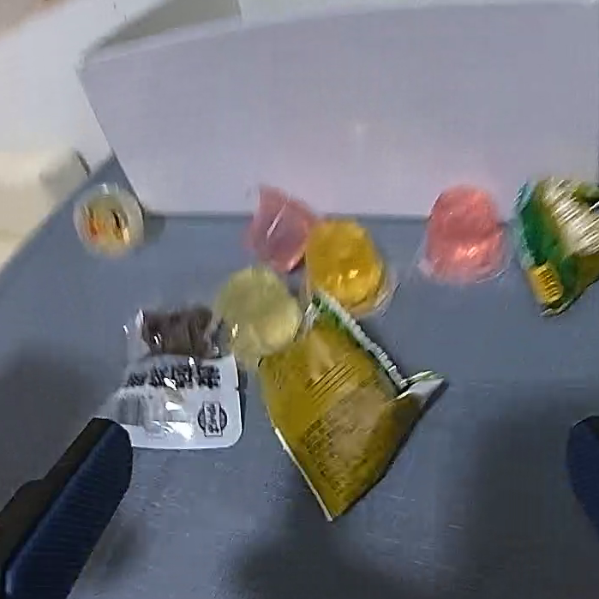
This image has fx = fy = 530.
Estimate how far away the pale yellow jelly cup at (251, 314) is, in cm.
24.7
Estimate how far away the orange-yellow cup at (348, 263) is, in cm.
24.9
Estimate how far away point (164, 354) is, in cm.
22.9
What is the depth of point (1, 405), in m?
0.24
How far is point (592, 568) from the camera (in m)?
0.14
